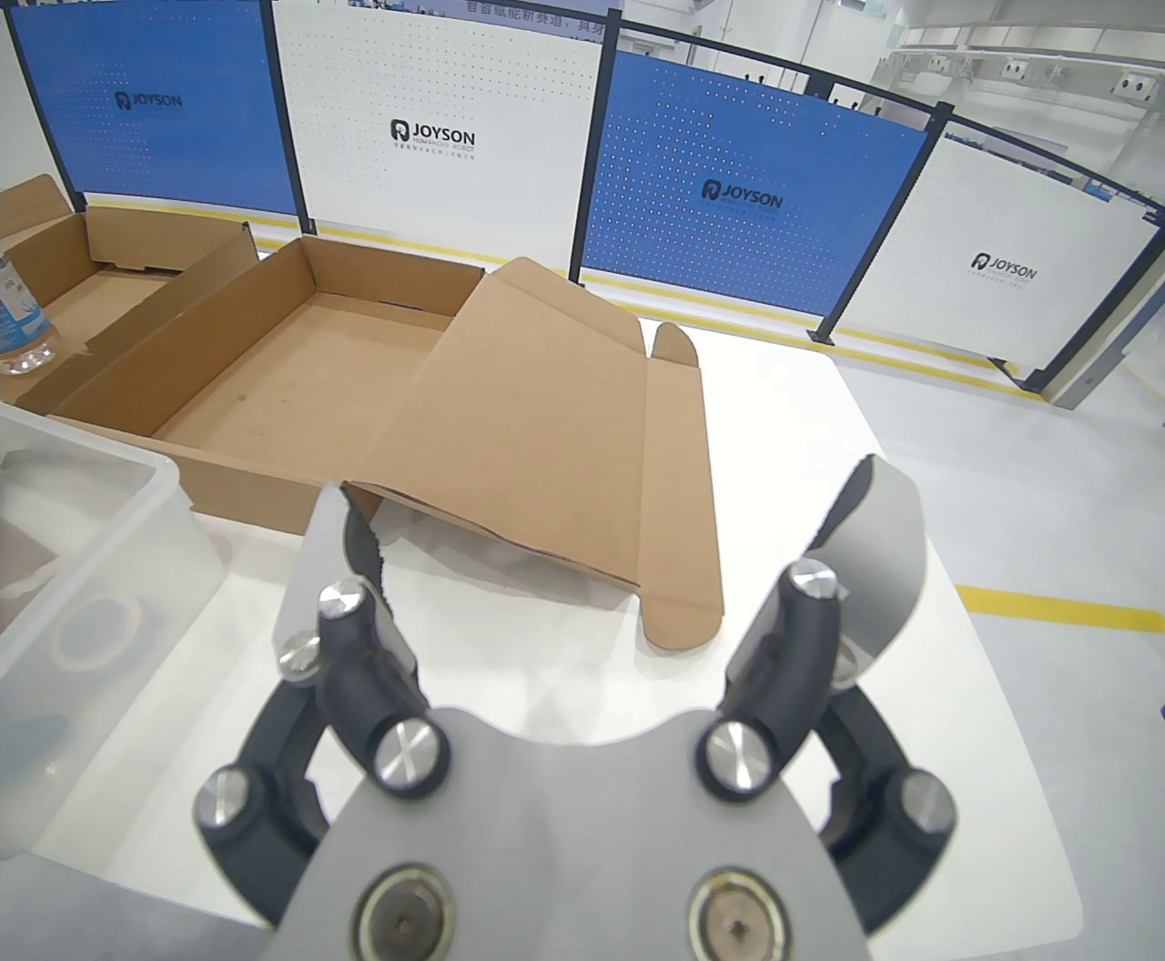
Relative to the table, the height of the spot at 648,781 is 21.4 cm.
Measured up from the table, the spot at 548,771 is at 21.1 cm.
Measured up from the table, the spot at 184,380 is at 1.9 cm.
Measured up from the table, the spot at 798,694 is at 21.5 cm.
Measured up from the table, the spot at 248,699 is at 0.0 cm.
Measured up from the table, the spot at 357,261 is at 4.7 cm.
